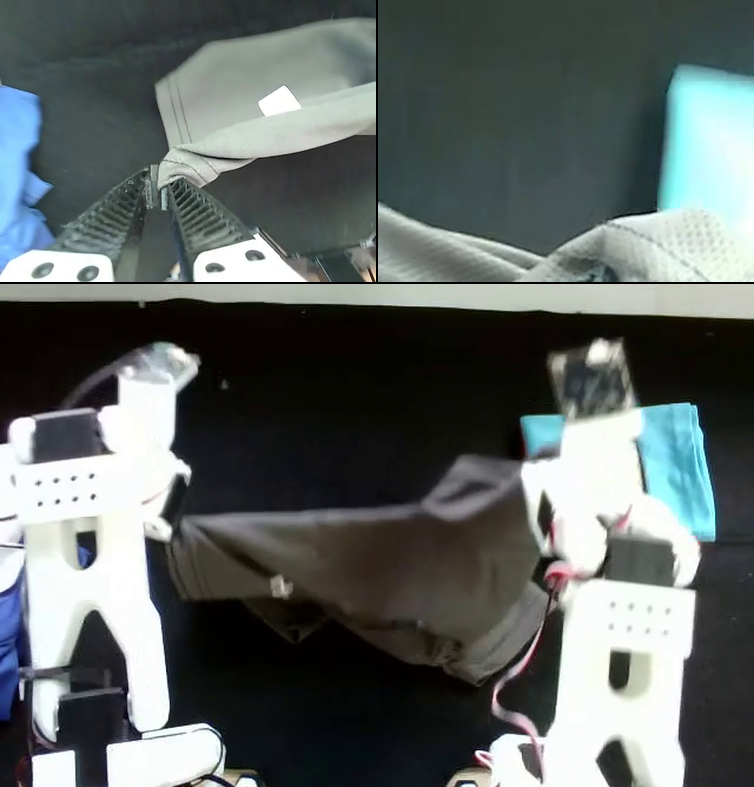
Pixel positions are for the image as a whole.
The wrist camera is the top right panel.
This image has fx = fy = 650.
Q1. The spot at [745, 45] — depth (centimetres)? Leave out the unit.
A1. 35.9

Q2. How far is the spot at [458, 95] from where the picture was taken (centimetres)? Leave out the unit.
A2. 32.9

Q3. Guess how far the spot at [659, 107] is from the lens. [centimetres] Leave out the unit.
A3. 33.7

Q4. Tell me the distance from the viewpoint to the spot at [473, 18]. [centimetres] Leave out the unit.
A4. 34.8

Q5. Guess how far the spot at [523, 119] is from the lens. [centimetres] Leave out the unit.
A5. 32.7

Q6. Estimate the distance from the camera to the spot at [501, 26]. [centimetres] Leave out the unit.
A6. 34.8

Q7. Quick one: depth of the spot at [624, 84] (centimetres)? Leave out the unit.
A7. 34.1

